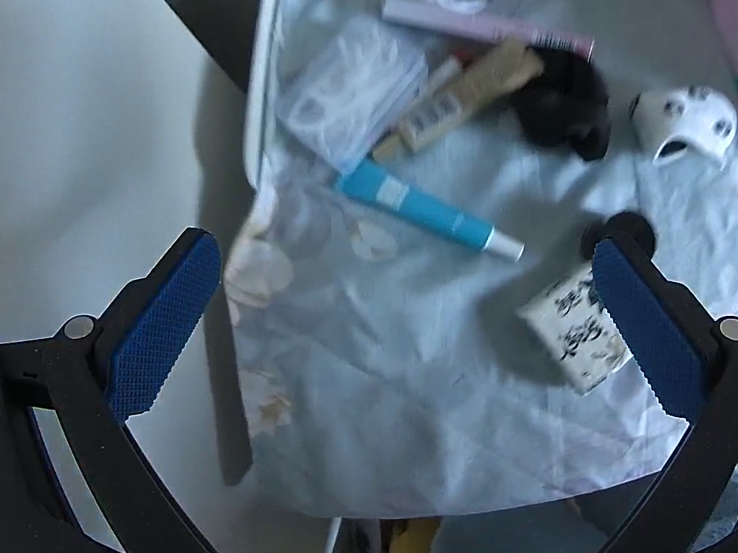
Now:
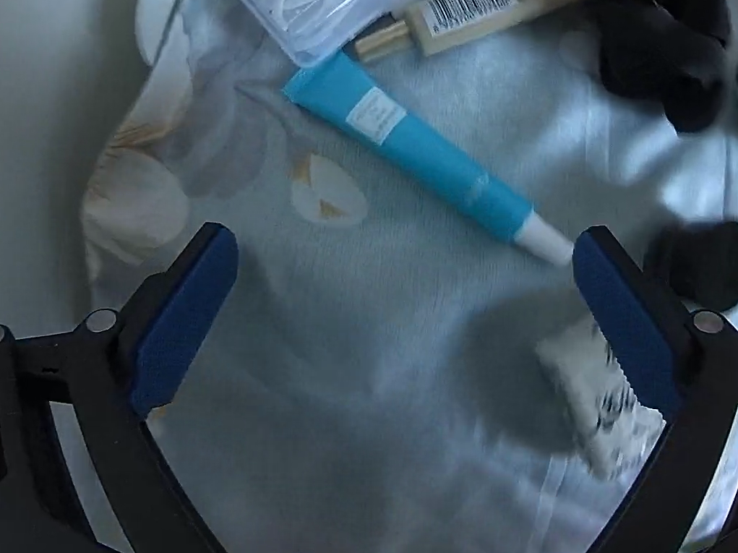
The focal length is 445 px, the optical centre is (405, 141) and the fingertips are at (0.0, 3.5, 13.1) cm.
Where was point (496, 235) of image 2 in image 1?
[475, 248]
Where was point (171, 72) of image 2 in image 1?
[266, 190]
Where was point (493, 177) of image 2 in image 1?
[466, 214]
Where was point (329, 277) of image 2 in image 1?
[384, 290]
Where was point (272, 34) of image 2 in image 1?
[320, 155]
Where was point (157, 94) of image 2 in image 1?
[261, 205]
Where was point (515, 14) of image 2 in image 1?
[462, 116]
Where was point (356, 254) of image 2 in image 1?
[396, 273]
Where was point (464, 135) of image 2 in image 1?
[446, 193]
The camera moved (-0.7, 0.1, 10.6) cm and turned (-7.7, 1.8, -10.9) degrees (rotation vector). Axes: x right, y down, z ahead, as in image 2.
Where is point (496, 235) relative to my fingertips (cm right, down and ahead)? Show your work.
Same point in image 1: (475, 248)
Lens distortion: small
Corrected for the turn = (475, 248) rotated by (7.7, -1.8, 10.9) degrees = (444, 196)
Parallax in x = 444 - 496 = -52 px
Pixels from centre = 444 - 405 = 39 px
Depth = (focal length × move right - pixels from centre × move ahead) / parallax = (445 × (-0.7) - 39 × 10.6) / (-52) = (-311.5 - 413.4) / (-52) = -724.9 / (-52) = 13.9 cm
Right of the camera = (x - centre x) × depth / focal length = (496 - 405) × 13.9 / 445 = 2.8 cm
Down from the camera = (y - centre y) × depth / focal length = (235 - 141) × 13.9 / 445 = 2.9 cm
Offset = (right, down, depth) - fingertips = (2.8, 2.9, 13.9) - (0.0, 3.5, 13.1) = (2.8, -0.6, 0.8) cm
Between the fingers? maybe
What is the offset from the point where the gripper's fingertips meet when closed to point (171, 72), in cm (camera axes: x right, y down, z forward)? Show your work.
Same point in image 1: (266, 190)
Lens distortion: too large to triangulate
Estimated depth ≈ 14.9 cm
Right of the camera ≈ -8.8 cm
Down from the camera ≈ -2.6 cm
Offset = (right, down, depth) - fingertips = (-8.8, -2.6, 14.9) - (0.0, 3.5, 13.1) = (-8.8, -6.1, 1.8) cm
Between the fingers? no
